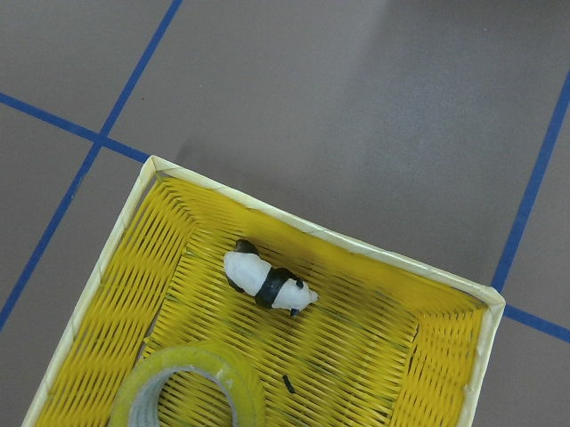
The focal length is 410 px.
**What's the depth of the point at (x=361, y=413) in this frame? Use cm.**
about 33.5 cm

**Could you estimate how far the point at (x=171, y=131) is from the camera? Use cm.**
about 41.7 cm

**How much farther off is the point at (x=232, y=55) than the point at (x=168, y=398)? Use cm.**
about 7.2 cm

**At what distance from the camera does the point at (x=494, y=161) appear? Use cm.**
about 37.4 cm

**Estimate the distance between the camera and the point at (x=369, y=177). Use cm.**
about 38.4 cm

